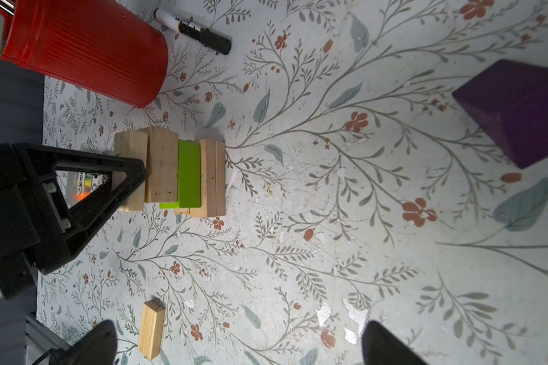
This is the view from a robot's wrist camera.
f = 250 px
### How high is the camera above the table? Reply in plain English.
It's 8.3 inches up.

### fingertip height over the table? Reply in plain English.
The drop is 5.2 inches.

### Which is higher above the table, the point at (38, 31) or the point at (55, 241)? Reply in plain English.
The point at (55, 241) is higher.

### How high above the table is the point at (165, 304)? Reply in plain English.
Its height is 0.0 inches.

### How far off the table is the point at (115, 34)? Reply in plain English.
Its height is 2.8 inches.

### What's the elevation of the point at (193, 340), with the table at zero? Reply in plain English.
Its height is 0.0 inches.

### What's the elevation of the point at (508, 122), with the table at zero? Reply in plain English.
Its height is 1.0 inches.

